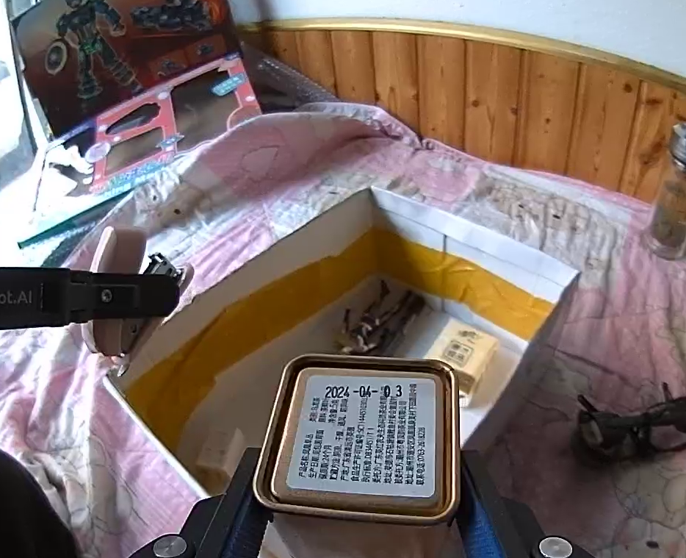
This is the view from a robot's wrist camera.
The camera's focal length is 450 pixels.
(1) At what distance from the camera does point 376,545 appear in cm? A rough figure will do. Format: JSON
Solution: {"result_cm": 9}
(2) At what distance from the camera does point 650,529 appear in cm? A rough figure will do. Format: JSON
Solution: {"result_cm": 24}
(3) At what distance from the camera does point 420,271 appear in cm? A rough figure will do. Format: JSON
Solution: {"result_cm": 45}
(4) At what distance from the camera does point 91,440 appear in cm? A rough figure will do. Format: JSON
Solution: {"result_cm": 35}
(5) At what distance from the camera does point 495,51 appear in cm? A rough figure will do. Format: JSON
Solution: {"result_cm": 59}
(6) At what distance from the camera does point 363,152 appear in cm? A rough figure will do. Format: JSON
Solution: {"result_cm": 74}
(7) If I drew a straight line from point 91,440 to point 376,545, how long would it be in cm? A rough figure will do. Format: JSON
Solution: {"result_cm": 36}
